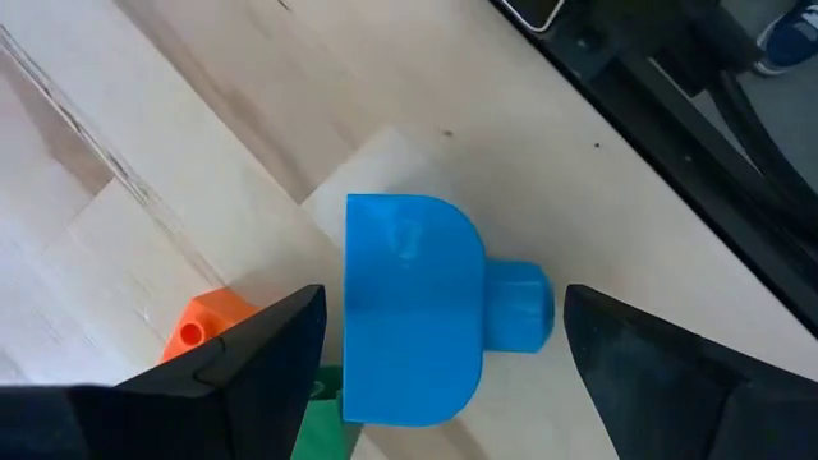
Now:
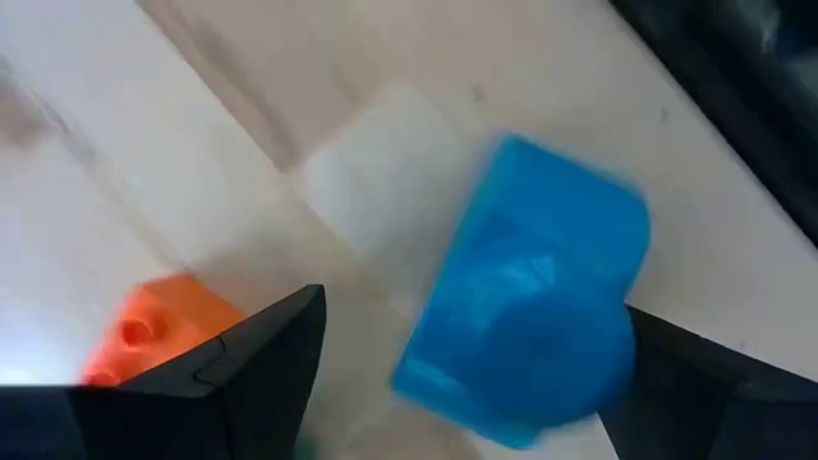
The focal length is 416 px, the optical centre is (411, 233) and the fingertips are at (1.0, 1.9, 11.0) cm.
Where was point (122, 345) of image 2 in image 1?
[180, 343]
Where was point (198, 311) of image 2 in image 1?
[236, 315]
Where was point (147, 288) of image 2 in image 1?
[197, 298]
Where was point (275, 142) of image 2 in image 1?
[291, 179]
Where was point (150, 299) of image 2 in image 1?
[200, 306]
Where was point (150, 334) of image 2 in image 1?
[202, 334]
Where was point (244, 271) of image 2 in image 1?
[269, 282]
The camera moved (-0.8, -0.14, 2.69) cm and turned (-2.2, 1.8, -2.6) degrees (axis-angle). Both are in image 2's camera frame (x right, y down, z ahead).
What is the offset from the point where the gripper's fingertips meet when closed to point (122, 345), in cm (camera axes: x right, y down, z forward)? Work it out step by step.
In image 1: (180, 343)
Lens distortion: small
Corrected for the turn = (180, 343) rotated by (2.2, -1.8, 2.6) degrees = (160, 317)
Disparity in x = 160 - 122 = 38 px
Pixels from centre = 160 - 411 = -251 px
Depth = (focal length · move right - pixels from centre · move ahead) / disparity = (416 · (-0.8) - (-251) · 2.69) / 38 = (-332.8 - (-675.19)) / 38 = 342.39 / 38 = 9.0 cm
Right of the camera ≈ -6.4 cm
Down from the camera ≈ 2.5 cm
From the fingertips = (right, down, depth) - fingertips = (-6.4, 2.5, 9.0) - (1.0, 1.9, 11.0) = (-7.4, 0.6, -2.0) cm
If I closed now, would that point be between the fingertips? no
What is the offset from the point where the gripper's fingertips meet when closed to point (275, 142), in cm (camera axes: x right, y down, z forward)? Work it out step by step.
In image 1: (291, 179)
Lens distortion: small
Corrected for the turn = (291, 179) rotated by (2.2, -1.8, 2.6) degrees = (279, 156)
Disparity in y = 156 - 142 = 14 px
Pixels from centre = 156 - 233 = -77 px
Depth = (focal length · move down - pixels from centre · move ahead) / disparity = (416 · (-0.14) - (-77) · 2.69) / 14 = (-58.24 - (-207.13)) / 14 = 148.89 / 14 = 10.6 cm
Right of the camera = (x - centre x) · depth / focal length = (275 - 411) · 10.6 / 416 = -3.5 cm
Down from the camera = (y - centre y) · depth / focal length = (142 - 233) · 10.6 / 416 = -2.3 cm
From the fingertips = (right, down, depth) - fingertips = (-3.5, -2.3, 10.6) - (1.0, 1.9, 11.0) = (-4.5, -4.2, -0.4) cm
If I closed now, would that point be between the fingertips? no
